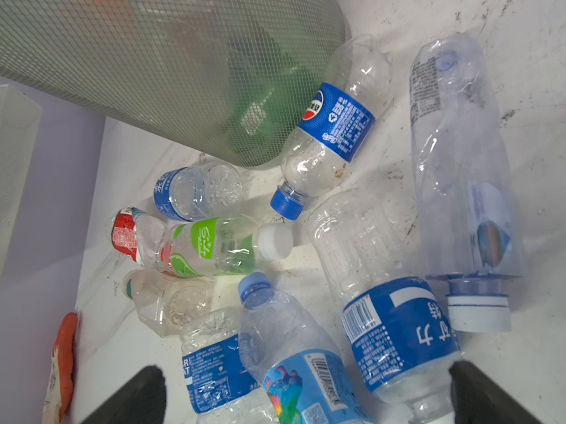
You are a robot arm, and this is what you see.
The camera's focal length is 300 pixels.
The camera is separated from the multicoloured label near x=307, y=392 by 18.4 cm.
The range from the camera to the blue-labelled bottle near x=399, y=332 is 16.8 cm.
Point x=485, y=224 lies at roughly 16.5 cm from the camera.
